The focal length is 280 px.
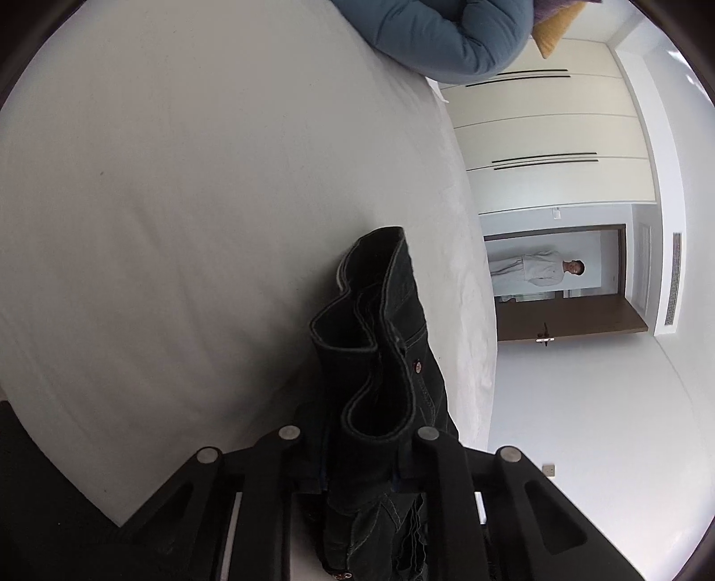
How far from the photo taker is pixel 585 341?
1.944 m

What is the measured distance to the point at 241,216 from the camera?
11.7 centimetres

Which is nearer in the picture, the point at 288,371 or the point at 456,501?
the point at 456,501

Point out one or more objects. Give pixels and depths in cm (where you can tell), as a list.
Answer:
- smooth white bed (178, 201): 8.8 cm
- black denim pants (384, 357)

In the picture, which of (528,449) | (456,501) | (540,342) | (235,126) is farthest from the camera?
(540,342)

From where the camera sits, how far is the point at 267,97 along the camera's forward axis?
0.425 ft

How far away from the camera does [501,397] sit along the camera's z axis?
1.904 m

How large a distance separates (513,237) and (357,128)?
3.223 meters

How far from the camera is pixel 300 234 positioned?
0.510 ft

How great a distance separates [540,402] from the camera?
167.7 centimetres

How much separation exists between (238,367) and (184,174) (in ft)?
0.290

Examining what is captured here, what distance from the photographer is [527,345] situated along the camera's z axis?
7.509 feet

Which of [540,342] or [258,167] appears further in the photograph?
[540,342]

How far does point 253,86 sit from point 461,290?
1.880 ft

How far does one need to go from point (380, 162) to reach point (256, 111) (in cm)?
17.7

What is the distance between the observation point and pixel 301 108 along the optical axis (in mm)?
160

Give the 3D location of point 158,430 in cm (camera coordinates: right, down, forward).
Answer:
(-7.4, 4.6, 7.4)

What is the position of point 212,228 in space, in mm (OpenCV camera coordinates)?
(-64, -34, 103)
